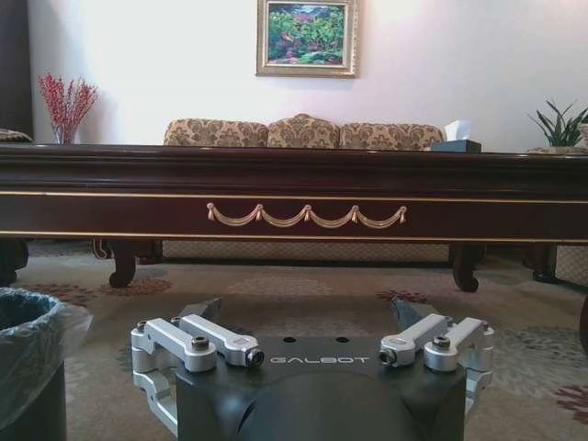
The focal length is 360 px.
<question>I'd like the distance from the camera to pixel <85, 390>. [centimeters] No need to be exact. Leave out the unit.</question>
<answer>74</answer>
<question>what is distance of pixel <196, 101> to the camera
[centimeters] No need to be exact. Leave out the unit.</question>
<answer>288</answer>
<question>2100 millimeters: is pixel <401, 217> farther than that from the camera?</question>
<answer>no</answer>
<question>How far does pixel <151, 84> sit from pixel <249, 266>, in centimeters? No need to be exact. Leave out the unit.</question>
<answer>182</answer>
